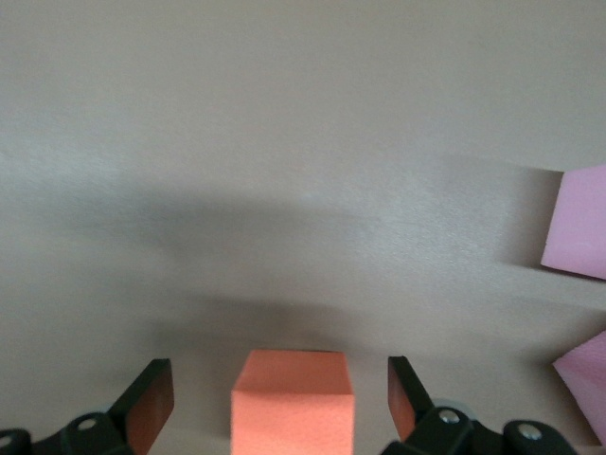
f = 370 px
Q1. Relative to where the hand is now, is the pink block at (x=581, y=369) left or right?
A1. Right, judging by the image.

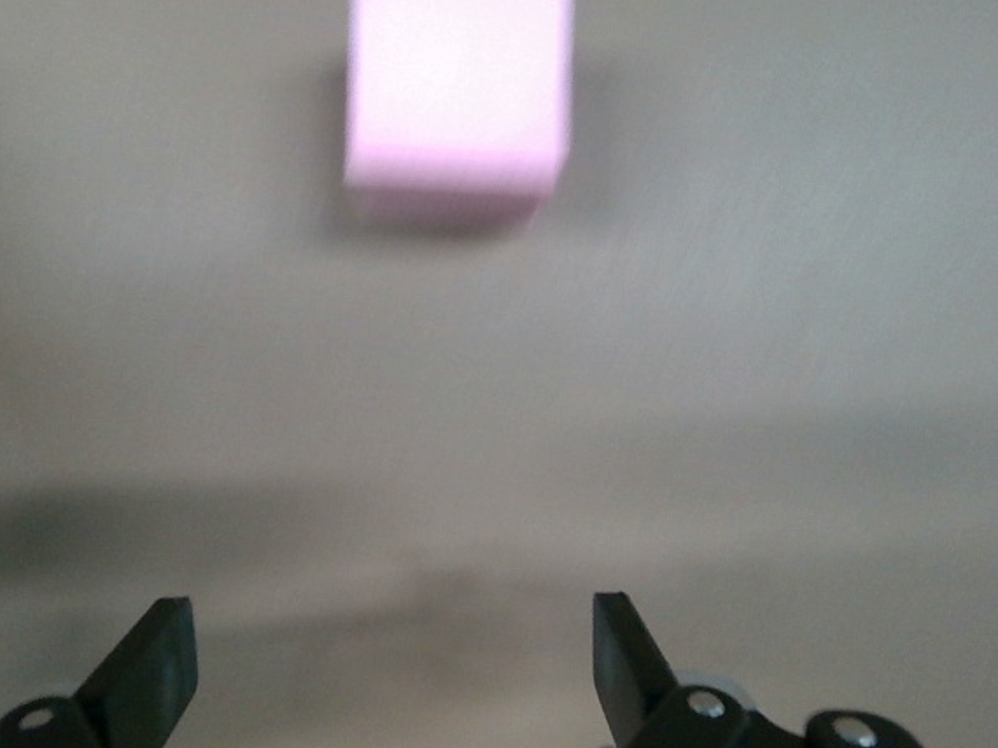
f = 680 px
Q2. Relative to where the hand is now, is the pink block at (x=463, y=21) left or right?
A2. Right, judging by the image.

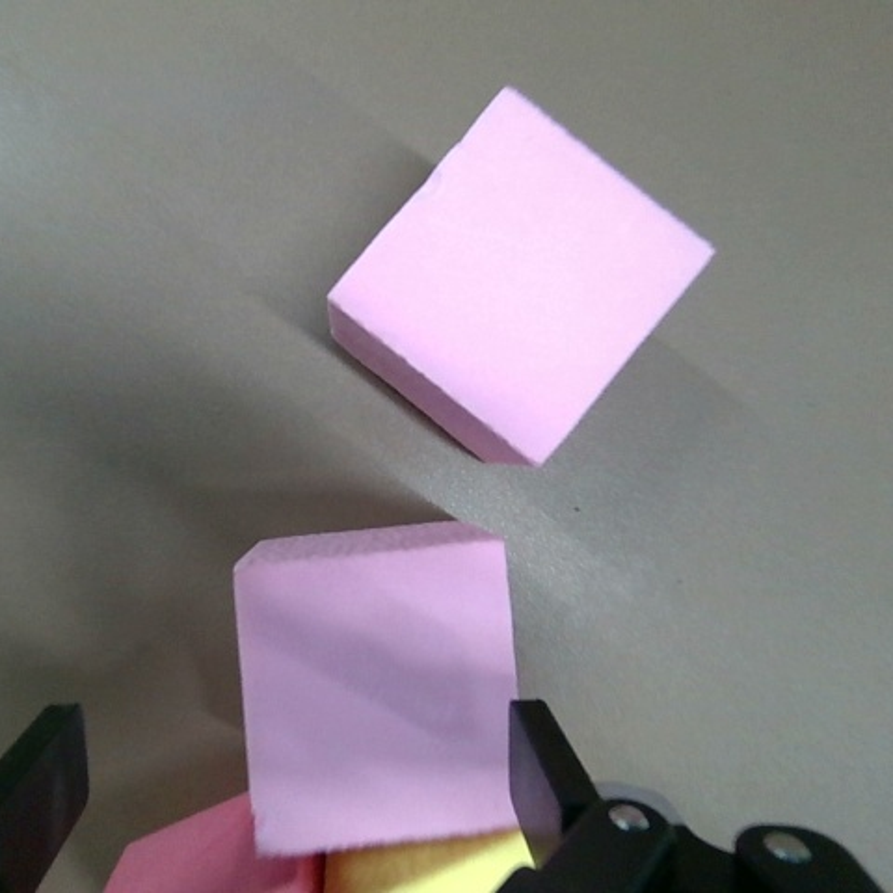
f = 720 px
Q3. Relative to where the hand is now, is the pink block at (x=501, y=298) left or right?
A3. Right, judging by the image.

